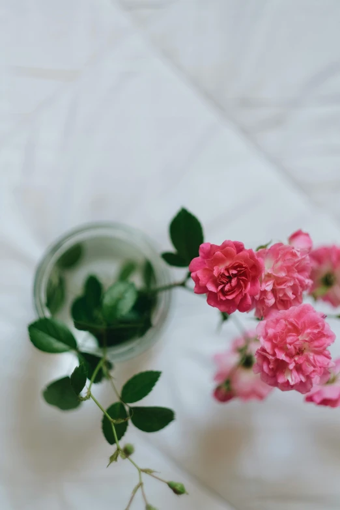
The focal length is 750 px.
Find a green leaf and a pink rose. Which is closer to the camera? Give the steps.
Green leaf: at (186, 235), depth ≈ 39.5 cm
Pink rose: at (293, 348), depth ≈ 33.4 cm
Depths: 33.4 < 39.5
Answer: pink rose
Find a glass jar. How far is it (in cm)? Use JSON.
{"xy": [106, 269], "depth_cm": 50.5}
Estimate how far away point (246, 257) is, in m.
0.33
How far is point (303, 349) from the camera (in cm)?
33.6
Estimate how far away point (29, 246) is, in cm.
50.2
